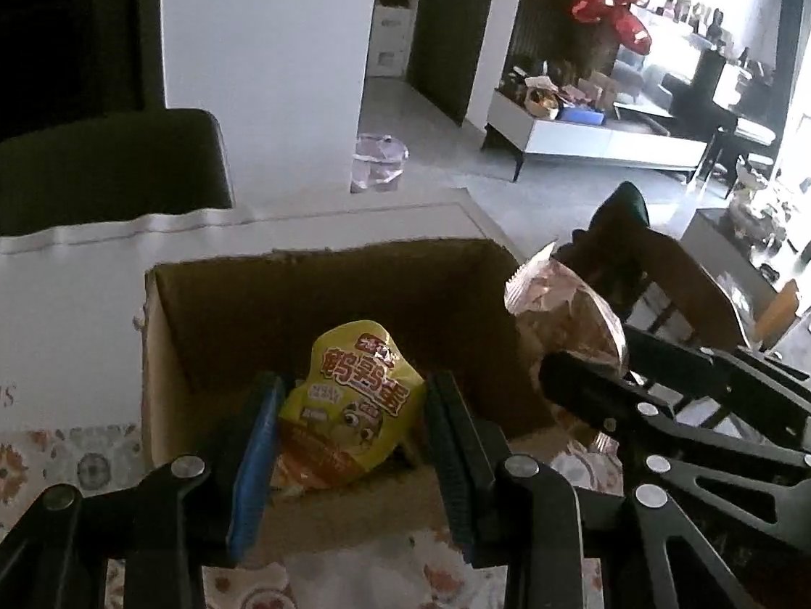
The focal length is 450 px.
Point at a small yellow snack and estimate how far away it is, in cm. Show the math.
Position in the image: (360, 398)
Opposite edges: (296, 388), (400, 441)
Span in pixels = √((400 - 296)² + (441 - 388)²) = 117 px
True span ≈ 3.2 cm
Depth = focal length · true span / span in pixels = 450 · 3.2 / 117 = 12.3 cm
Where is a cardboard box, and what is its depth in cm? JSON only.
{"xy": [219, 319], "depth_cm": 28.1}
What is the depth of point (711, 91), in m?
2.42
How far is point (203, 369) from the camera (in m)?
0.31
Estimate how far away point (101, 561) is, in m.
0.06
